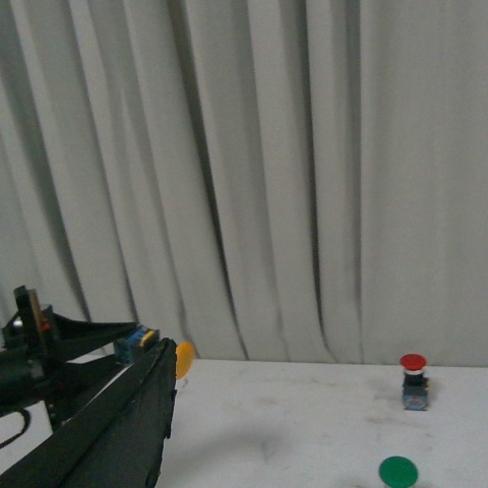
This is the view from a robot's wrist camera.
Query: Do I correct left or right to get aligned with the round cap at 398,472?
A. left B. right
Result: B. right
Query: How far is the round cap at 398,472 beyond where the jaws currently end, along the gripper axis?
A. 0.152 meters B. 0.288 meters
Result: A. 0.152 meters
